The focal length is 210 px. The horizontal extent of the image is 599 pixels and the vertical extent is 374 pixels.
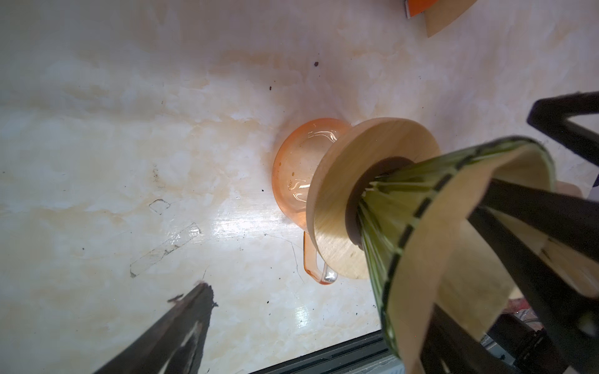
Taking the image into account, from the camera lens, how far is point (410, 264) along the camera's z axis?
0.064m

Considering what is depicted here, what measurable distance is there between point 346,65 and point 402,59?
0.066 m

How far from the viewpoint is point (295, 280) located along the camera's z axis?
0.253 m

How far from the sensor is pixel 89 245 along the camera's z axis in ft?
0.556

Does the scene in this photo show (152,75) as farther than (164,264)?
No

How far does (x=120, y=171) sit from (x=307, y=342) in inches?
11.58

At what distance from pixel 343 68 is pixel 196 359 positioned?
0.218 metres

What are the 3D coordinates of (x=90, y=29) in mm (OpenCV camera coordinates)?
(-138, -90, 136)

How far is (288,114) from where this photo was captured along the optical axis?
0.637 ft

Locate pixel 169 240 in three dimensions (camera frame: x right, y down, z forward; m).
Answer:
(-0.121, 0.053, 0.190)

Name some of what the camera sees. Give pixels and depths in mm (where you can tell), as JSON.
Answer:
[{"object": "green glass dripper", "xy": [385, 207]}, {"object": "wooden collar", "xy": [337, 181], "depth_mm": 113}, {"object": "brown paper coffee filter", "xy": [418, 278]}]

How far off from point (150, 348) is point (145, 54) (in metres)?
0.169

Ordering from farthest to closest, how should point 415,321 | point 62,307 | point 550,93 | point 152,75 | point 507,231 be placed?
point 550,93
point 62,307
point 152,75
point 507,231
point 415,321

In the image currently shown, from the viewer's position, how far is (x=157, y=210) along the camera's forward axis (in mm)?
179

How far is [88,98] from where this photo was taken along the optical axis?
0.475ft

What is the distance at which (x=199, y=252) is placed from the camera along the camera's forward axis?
7.96 inches

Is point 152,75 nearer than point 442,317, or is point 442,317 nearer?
point 442,317

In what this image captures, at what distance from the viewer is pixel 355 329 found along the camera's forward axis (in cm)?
31.8
